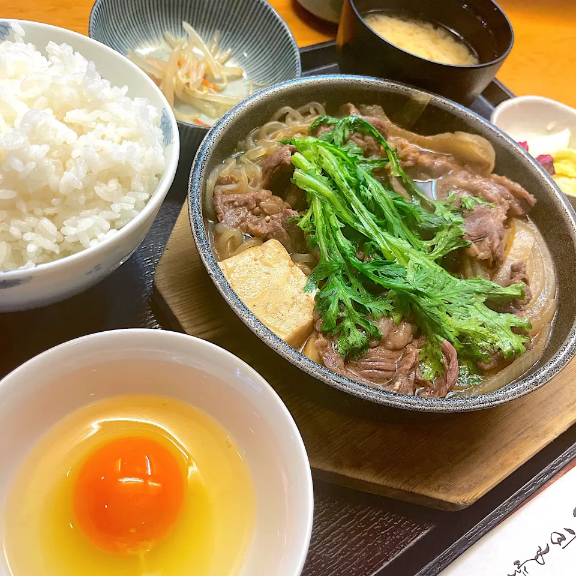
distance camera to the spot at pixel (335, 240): 31.6 cm
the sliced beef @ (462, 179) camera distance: 36.4 cm
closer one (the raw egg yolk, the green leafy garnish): the raw egg yolk
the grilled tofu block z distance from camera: 30.5 cm
